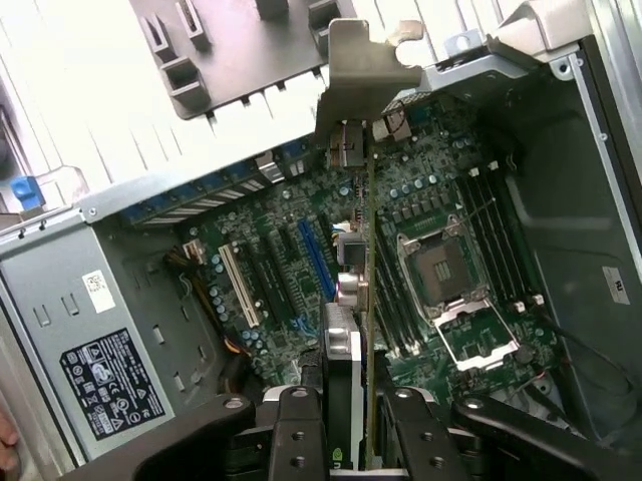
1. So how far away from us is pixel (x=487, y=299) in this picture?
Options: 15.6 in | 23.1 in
15.6 in
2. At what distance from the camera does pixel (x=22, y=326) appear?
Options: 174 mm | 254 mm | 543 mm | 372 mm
254 mm
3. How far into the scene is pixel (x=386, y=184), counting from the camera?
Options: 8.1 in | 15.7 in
15.7 in
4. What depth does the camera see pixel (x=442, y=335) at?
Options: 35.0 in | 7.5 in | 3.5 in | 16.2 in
16.2 in
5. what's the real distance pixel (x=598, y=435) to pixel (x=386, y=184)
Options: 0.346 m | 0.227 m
0.346 m
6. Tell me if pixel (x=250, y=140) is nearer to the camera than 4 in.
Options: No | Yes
No
